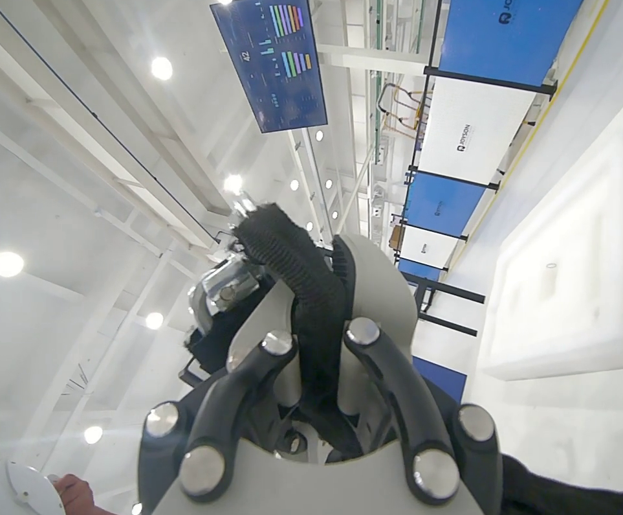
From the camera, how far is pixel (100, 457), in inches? 173.6
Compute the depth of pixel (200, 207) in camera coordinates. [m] 5.164
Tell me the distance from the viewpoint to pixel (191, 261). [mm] 5370
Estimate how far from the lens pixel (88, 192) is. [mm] 3999
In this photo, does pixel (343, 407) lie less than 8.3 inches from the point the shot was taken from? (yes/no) yes
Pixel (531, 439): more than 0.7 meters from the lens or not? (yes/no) no
